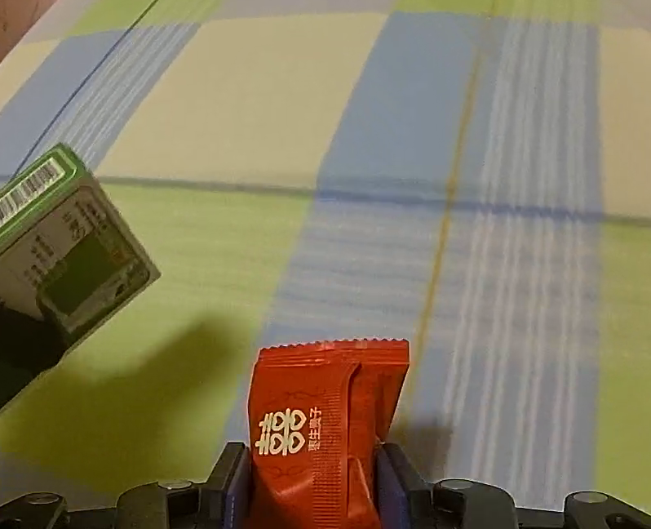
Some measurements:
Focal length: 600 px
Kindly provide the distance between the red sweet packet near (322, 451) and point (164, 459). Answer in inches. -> ~5.5 in.
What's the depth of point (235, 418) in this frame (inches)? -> ~9.5 in.
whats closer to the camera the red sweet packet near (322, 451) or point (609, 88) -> The red sweet packet near (322, 451).
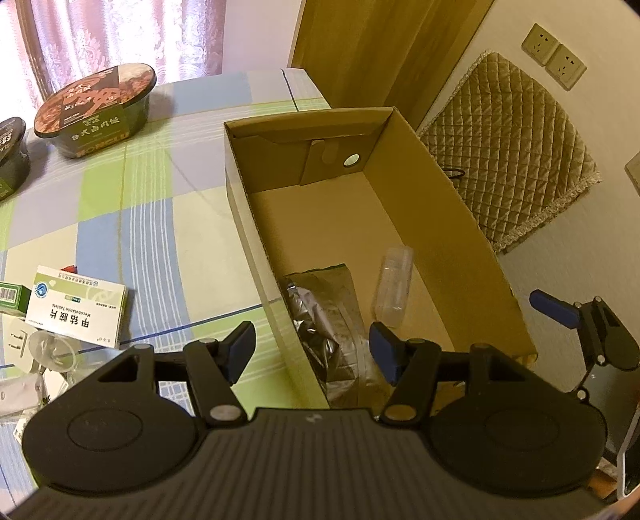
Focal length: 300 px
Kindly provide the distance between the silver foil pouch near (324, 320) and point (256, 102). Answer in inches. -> ~16.4 in.
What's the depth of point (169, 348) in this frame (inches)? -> ~11.8 in.
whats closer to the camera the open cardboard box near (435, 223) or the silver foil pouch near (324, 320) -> The silver foil pouch.
